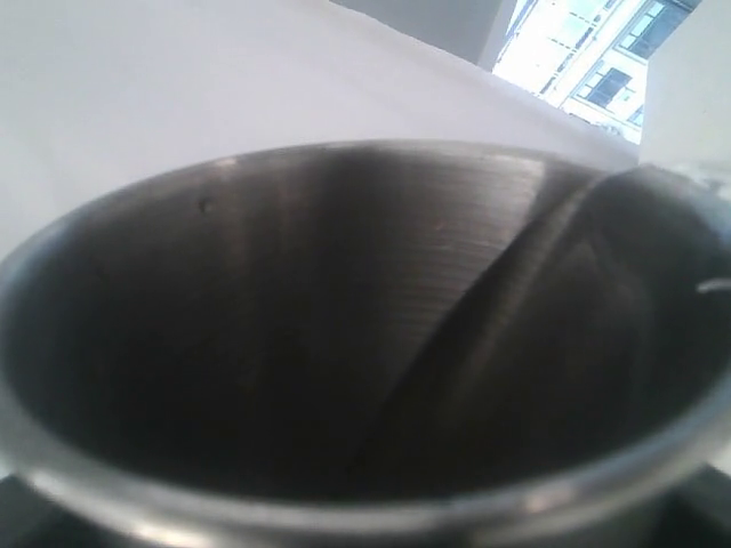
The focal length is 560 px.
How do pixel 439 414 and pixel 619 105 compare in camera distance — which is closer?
pixel 439 414

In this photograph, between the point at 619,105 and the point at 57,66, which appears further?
the point at 619,105

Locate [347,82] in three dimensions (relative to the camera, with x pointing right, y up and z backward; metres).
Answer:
(-0.016, 0.157, -0.531)

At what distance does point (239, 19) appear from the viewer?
52.2 centimetres

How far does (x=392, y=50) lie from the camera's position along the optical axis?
1.875 ft

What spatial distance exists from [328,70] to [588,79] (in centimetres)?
222.7

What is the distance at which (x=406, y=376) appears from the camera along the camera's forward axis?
161mm

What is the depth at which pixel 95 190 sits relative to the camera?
40.1 centimetres

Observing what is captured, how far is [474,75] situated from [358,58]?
12.9 centimetres

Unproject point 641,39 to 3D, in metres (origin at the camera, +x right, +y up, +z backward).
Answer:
(1.133, 0.858, -2.324)

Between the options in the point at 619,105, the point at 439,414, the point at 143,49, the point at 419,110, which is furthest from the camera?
the point at 619,105

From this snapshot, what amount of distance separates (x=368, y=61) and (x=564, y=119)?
0.223 metres

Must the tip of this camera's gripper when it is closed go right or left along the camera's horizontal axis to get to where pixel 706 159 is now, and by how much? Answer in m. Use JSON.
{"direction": "right", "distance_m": 0.296}

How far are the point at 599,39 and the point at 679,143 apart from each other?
2125 mm

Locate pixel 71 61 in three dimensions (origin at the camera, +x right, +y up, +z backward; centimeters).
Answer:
(-22.4, 14.4, -43.6)

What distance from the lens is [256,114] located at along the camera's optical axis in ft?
1.574

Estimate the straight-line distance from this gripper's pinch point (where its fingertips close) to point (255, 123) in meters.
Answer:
0.392

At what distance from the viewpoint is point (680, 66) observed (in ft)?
2.048

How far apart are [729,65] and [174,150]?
51.2cm

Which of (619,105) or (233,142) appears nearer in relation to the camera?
(233,142)

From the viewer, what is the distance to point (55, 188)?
392 millimetres

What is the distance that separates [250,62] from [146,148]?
0.136 m

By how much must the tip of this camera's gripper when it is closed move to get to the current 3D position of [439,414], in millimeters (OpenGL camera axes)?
(19, -14, -35)

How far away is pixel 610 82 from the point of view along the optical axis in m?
2.412

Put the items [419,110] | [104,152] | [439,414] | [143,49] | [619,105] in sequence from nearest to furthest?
1. [439,414]
2. [104,152]
3. [143,49]
4. [419,110]
5. [619,105]

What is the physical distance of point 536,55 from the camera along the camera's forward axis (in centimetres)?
248.5
